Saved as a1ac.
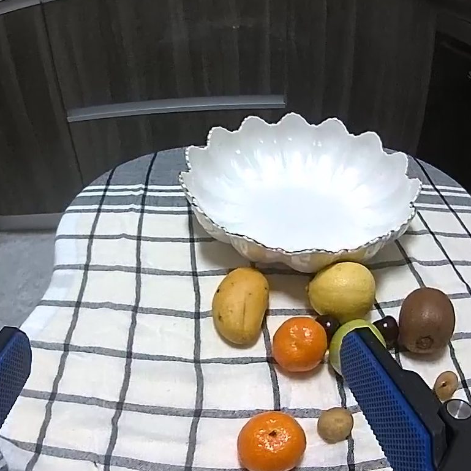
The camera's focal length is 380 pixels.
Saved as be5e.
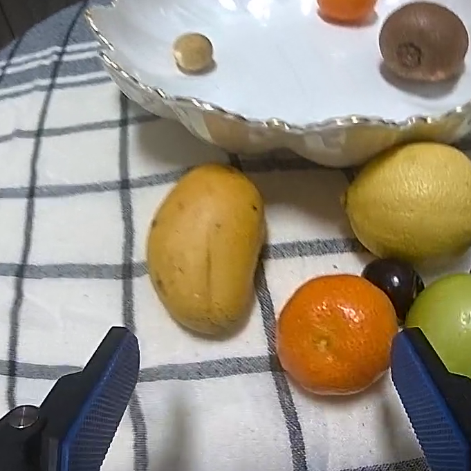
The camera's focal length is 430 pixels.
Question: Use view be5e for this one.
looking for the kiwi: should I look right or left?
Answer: right

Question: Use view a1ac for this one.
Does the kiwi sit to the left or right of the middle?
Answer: right

